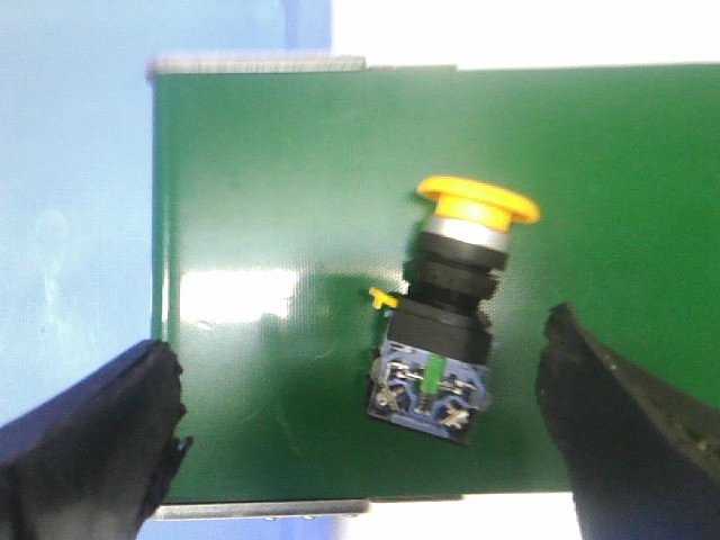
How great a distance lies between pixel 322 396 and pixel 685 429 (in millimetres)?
134

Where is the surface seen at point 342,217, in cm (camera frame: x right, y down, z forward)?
(-0.7, -1.0, 19.5)

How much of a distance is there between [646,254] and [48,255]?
25.4cm

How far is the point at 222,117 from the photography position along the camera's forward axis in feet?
0.646

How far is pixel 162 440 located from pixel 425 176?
0.129 meters

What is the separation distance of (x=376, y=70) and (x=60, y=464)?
164mm

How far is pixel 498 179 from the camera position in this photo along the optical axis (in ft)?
0.646

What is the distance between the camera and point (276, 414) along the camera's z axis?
0.190 metres

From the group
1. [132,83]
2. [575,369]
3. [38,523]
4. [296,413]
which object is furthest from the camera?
[132,83]

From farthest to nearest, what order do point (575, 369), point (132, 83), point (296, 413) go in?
point (132, 83) > point (296, 413) > point (575, 369)

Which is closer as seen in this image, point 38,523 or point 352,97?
point 38,523

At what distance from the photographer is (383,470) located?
0.621 ft

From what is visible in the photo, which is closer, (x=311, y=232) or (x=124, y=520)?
(x=124, y=520)

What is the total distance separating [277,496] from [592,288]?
0.130 meters

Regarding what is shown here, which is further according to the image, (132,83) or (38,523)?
(132,83)

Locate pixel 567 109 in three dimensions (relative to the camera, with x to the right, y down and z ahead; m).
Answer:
(0.074, -0.048, 0.198)

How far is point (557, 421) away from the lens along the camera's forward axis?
4.02 inches

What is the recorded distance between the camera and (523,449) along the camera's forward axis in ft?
0.624

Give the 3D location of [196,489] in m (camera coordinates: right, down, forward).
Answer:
(-0.056, 0.083, 0.188)

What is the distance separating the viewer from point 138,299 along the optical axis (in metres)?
0.257

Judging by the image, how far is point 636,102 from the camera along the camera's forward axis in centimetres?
19.8

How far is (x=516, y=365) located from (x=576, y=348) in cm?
10.0

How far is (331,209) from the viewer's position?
0.195 meters
